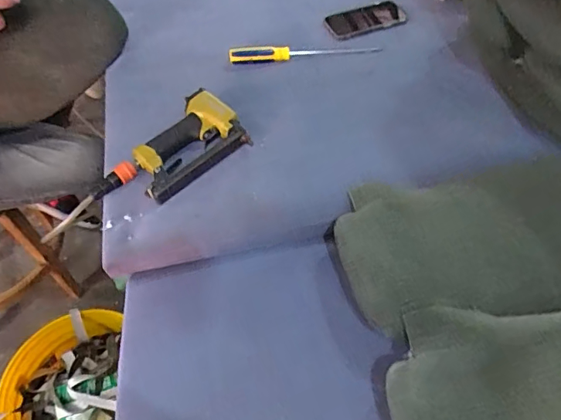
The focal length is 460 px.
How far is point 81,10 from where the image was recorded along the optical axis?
806mm

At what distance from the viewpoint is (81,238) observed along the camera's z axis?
1531 millimetres

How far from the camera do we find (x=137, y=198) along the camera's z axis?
69.6cm

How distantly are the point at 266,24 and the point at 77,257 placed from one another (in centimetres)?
102.3

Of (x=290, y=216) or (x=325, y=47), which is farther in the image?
(x=325, y=47)

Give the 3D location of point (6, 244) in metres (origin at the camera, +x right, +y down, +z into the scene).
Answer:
(-0.961, 0.121, 1.631)

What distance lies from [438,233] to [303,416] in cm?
28.9

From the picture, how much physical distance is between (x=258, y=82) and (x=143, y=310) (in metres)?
0.44

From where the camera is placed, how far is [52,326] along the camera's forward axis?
1048 mm

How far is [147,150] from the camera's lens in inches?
28.54

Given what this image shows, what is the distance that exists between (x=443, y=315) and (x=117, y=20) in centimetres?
73.6

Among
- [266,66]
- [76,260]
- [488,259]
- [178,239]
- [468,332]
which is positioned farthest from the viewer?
[76,260]

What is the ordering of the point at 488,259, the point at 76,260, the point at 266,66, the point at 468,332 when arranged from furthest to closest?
the point at 76,260
the point at 266,66
the point at 488,259
the point at 468,332

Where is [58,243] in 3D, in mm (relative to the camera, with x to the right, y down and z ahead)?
(-637, 96, 1334)

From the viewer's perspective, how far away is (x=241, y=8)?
39.67 inches

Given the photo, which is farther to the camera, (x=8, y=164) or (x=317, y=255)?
(x=8, y=164)

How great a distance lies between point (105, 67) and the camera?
916 millimetres

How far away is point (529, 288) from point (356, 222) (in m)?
0.23

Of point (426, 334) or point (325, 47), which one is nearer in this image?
point (426, 334)

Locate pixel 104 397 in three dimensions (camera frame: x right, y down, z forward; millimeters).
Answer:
(-362, 388, 959)

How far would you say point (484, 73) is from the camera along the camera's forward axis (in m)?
0.80

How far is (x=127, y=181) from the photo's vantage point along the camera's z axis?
72.5cm
